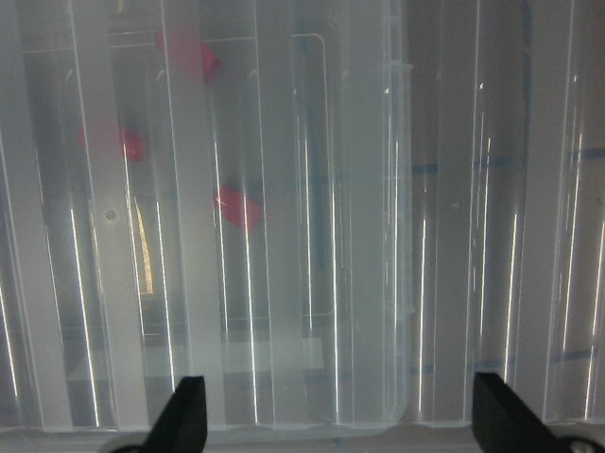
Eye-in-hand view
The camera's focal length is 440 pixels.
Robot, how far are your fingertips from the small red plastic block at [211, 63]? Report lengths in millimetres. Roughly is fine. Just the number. 234
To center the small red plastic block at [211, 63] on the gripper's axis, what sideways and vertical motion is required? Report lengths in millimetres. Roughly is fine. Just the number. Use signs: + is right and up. [-77, 157]
